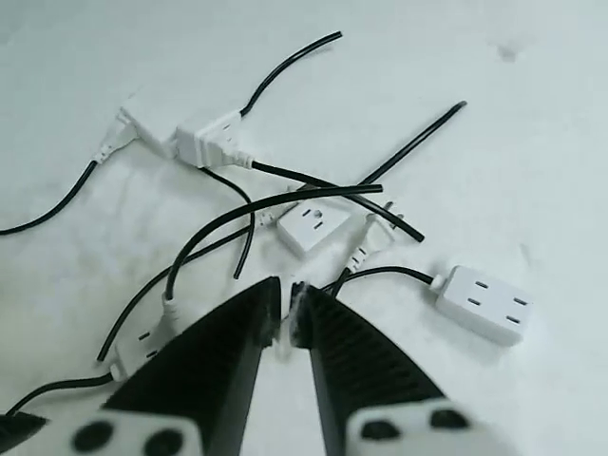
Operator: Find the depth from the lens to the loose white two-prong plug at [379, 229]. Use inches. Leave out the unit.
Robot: 10.4
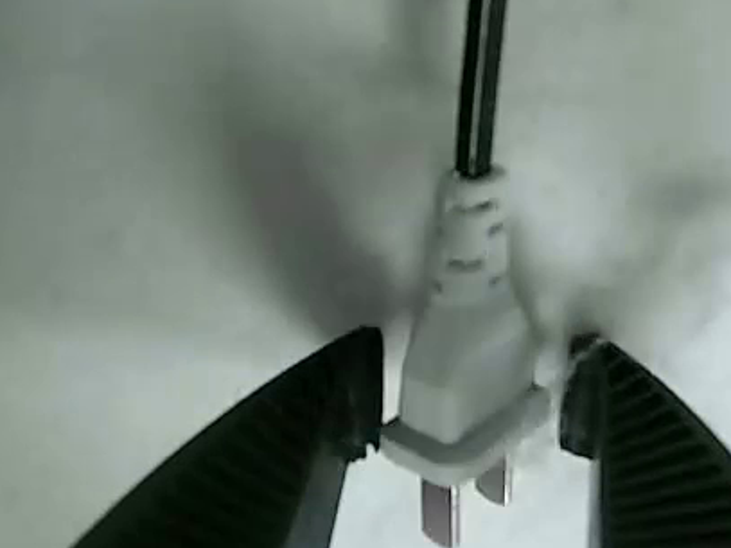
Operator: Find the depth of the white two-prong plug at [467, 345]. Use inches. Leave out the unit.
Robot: 4.4
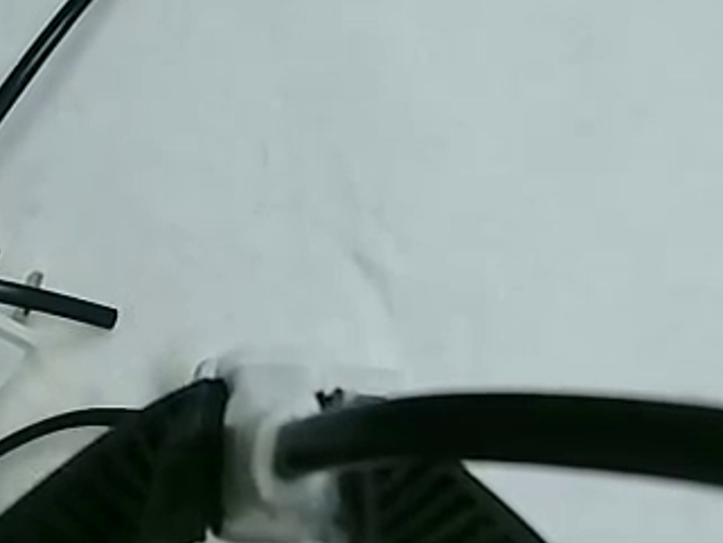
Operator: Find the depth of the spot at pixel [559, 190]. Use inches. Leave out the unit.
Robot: 10.5
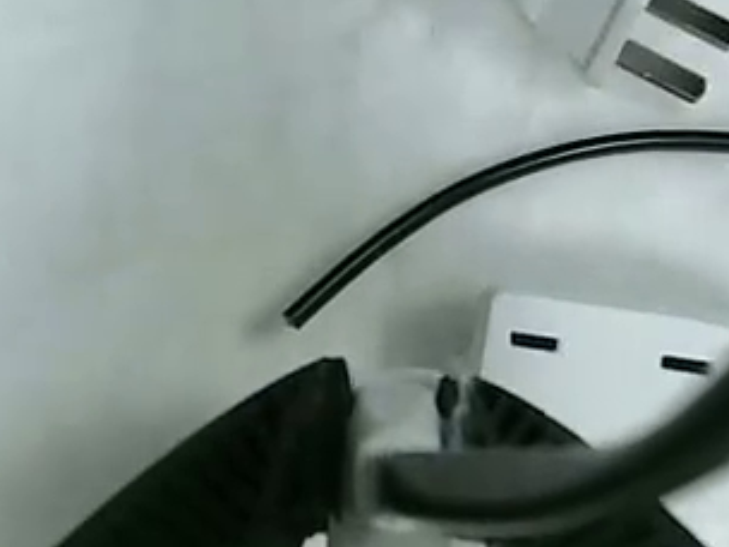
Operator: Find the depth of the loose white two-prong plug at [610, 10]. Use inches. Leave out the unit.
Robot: 7.2
